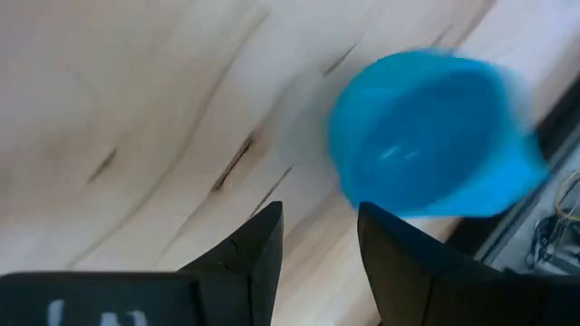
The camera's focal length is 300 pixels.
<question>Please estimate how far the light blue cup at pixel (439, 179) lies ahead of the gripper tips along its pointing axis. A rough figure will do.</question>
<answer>12 mm</answer>
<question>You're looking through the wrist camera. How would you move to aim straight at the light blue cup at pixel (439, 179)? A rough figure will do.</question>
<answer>47 mm right, 9 mm up</answer>
